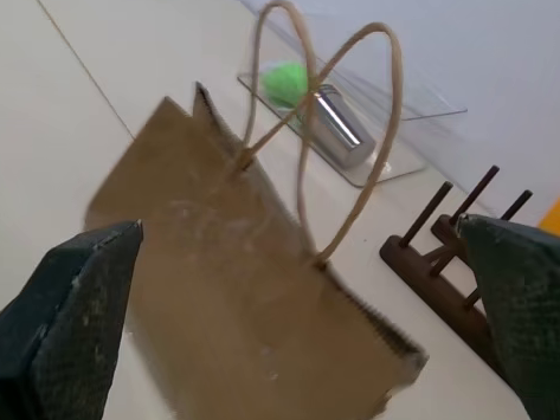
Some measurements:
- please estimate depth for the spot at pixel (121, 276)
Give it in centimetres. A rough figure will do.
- Around 9 cm.
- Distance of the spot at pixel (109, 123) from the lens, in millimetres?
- Around 419 mm.
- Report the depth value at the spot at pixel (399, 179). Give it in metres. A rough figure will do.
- Around 0.58 m.
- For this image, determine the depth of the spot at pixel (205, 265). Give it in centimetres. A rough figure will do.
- Around 24 cm.
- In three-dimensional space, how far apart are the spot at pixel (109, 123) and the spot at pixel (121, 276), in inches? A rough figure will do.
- Around 14 in.
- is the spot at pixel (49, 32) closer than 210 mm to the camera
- No.
